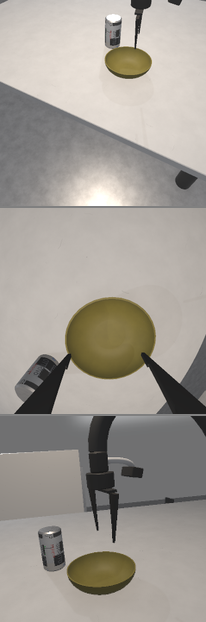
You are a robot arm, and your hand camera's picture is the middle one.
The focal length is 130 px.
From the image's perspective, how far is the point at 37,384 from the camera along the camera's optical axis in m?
0.184

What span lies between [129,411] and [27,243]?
0.576 meters

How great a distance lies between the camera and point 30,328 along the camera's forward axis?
26.9cm

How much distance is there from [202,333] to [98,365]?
0.295 m

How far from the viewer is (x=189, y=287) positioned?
251 mm

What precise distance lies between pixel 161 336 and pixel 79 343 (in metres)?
0.189

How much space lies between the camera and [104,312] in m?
0.252

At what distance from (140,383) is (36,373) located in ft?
0.881

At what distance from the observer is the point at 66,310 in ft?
0.854

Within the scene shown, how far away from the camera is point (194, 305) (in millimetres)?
260

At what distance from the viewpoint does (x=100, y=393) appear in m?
0.310

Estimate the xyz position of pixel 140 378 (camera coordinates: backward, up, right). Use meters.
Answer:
(-0.299, -0.181, 0.102)

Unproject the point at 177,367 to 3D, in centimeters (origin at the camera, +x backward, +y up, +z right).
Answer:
(-29.6, -16.1, 21.4)

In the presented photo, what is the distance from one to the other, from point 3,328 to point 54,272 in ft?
0.708

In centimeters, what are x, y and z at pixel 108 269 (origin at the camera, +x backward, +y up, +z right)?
(-24.4, 8.4, 1.0)

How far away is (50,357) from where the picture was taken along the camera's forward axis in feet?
0.901

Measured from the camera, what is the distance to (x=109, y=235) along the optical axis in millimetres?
229
